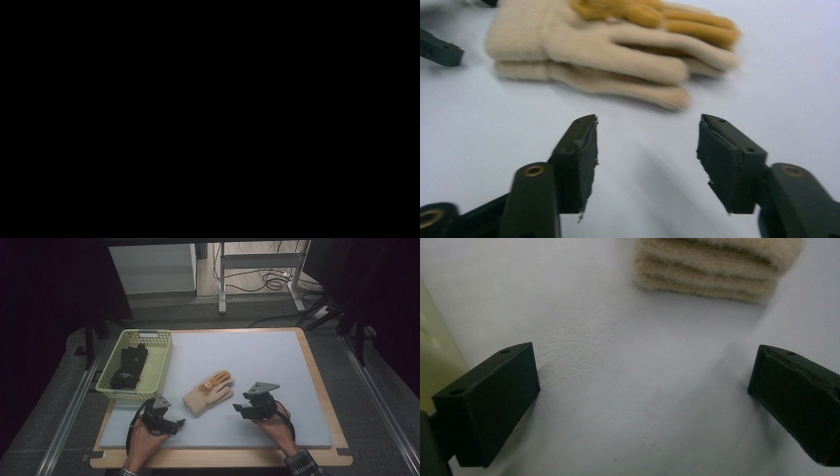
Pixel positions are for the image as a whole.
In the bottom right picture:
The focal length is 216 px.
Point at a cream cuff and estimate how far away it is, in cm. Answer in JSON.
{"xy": [712, 268], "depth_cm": 9.6}
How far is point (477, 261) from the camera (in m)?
0.123
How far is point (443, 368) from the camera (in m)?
0.083
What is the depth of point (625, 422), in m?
0.090
